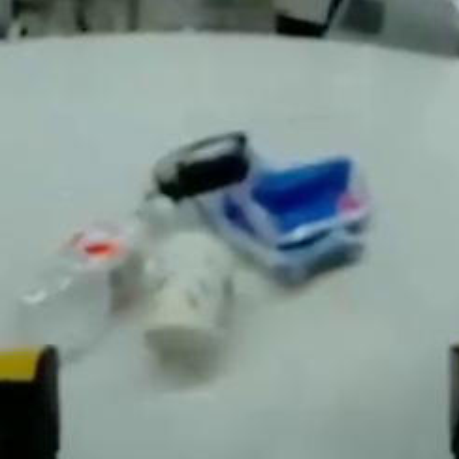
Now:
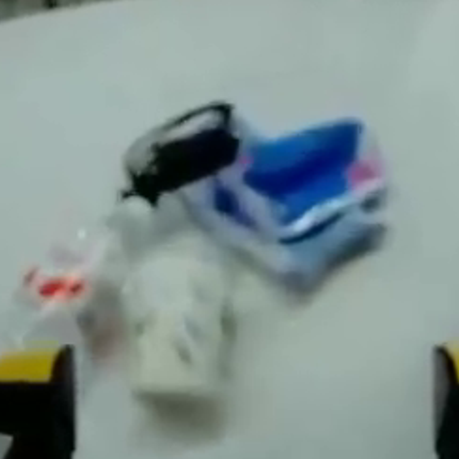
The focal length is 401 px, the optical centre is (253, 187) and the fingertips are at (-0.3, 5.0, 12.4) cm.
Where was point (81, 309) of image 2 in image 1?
[115, 269]
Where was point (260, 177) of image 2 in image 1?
[264, 195]
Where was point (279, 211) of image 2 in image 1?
[277, 223]
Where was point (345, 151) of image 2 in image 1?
[338, 183]
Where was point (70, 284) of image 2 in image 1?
[110, 248]
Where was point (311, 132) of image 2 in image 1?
[310, 165]
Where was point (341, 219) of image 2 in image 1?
[327, 235]
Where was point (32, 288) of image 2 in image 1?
[79, 247]
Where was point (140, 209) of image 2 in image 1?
[165, 206]
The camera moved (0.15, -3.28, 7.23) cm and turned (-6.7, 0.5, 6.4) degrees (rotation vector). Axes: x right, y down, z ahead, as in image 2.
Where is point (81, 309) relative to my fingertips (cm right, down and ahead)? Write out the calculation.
Match in image 1: (115, 269)
Lens distortion: too large to triangulate
Depth by eye ~ 20.7 cm
Right of the camera ~ -9.8 cm
Down from the camera ~ 7.0 cm
Offset = (right, down, depth) - fingertips = (-9.8, 7.0, 20.7) - (-0.3, 5.0, 12.4) = (-9.5, 2.0, 8.3) cm
Is that point where the fingertips would close? no
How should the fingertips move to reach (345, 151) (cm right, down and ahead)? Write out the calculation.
Match in image 1: (338, 183)
Lens distortion: small
Corrected for the turn = (338, 183) rotated by (6.7, -0.5, -6.4) degrees = (332, 127)
Disparity in y = 127 - 151 = -24 px
Pixels from centre = 127 - 187 = -60 px
Depth = (focal length * move down - pixels from centre * move ahead) / disparity = (401 * (-3.28) - (-60) * 7.23) / (-24) = (-1315.28 - (-433.8)) / (-24) = -881.48 / (-24) = 36.7 cm
Right of the camera = (x - centre x) * depth / focal length = (345 - 253) * 36.7 / 401 = 8.4 cm
Down from the camera = (y - centre y) * depth / focal length = (151 - 187) * 36.7 / 401 = -3.3 cm
Offset = (right, down, depth) - fingertips = (8.4, -3.3, 36.7) - (-0.3, 5.0, 12.4) = (8.7, -8.3, 24.3) cm
Is that point where the fingertips would close? no
